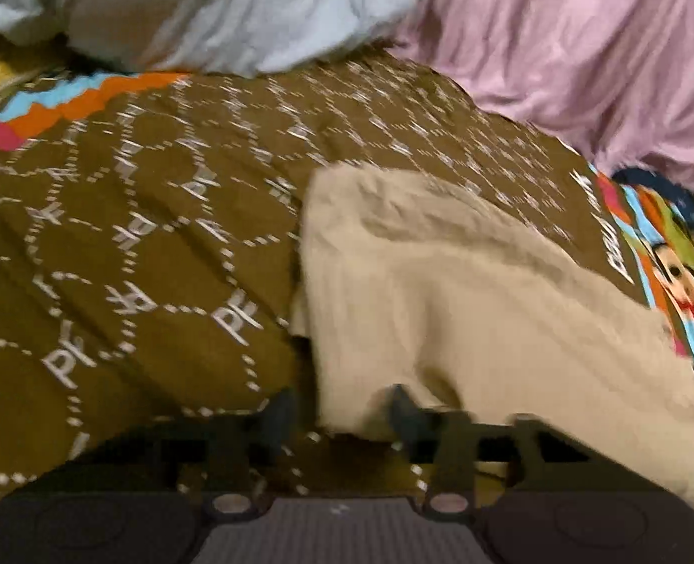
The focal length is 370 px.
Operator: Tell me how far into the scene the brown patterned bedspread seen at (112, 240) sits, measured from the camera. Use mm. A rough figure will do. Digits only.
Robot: 221
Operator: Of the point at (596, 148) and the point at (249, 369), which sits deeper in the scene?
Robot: point at (596, 148)
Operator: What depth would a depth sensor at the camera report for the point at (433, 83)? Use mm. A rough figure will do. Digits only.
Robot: 782
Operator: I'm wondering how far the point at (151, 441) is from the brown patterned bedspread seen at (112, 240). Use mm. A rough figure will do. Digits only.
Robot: 197
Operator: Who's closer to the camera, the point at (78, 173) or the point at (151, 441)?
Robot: point at (151, 441)
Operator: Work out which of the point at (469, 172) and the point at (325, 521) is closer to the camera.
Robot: point at (325, 521)
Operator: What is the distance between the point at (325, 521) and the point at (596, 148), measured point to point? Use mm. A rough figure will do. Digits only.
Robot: 1538
